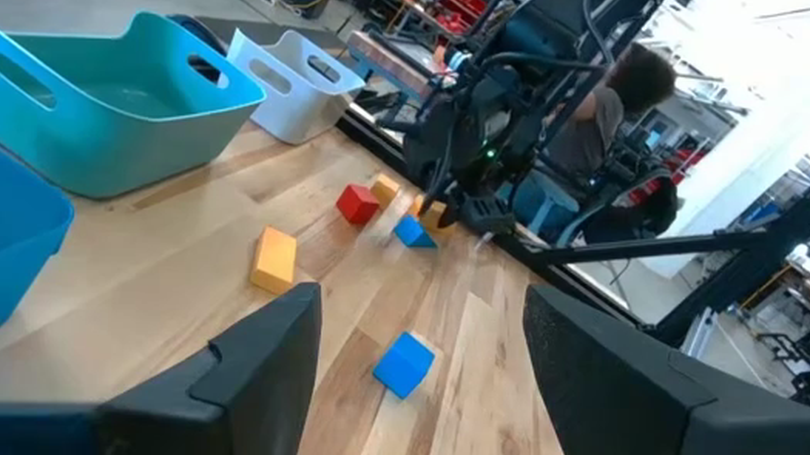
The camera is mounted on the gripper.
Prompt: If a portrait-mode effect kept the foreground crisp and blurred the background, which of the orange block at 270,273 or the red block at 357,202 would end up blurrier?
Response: the red block

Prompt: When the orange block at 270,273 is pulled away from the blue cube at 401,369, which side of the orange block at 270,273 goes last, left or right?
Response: right

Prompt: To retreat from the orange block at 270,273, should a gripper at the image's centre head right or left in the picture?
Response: right

